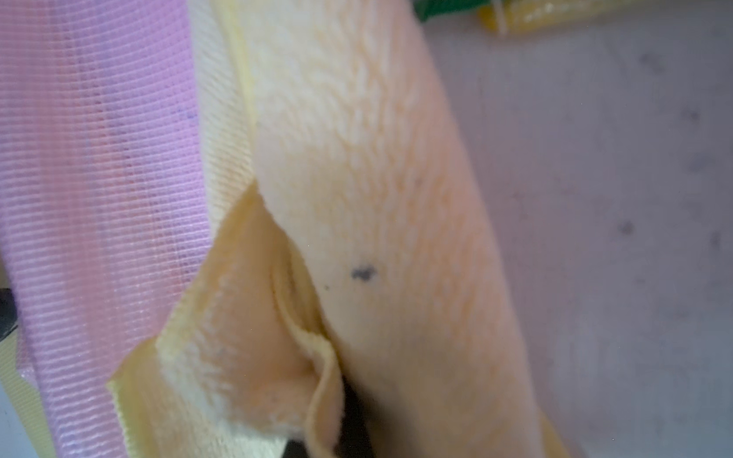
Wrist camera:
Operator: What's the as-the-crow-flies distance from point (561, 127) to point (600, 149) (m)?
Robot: ~0.009 meters
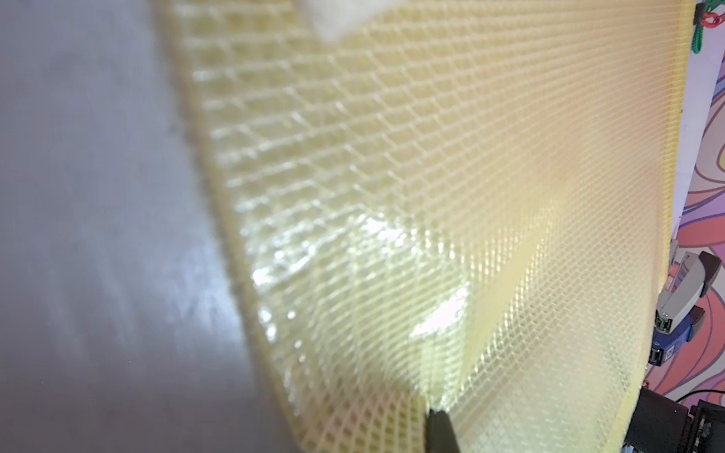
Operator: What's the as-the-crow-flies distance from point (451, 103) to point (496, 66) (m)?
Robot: ~0.013 meters
